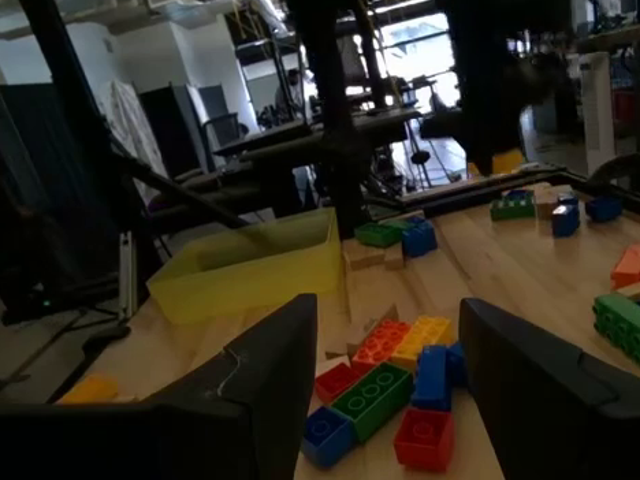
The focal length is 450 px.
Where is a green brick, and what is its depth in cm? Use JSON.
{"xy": [376, 398], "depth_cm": 33.1}
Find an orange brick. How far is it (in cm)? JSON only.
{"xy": [631, 270], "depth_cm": 39.3}
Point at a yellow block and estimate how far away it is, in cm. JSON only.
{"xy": [431, 331], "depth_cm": 40.3}
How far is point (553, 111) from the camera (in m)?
4.440
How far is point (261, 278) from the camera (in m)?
0.580
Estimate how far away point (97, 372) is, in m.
0.530
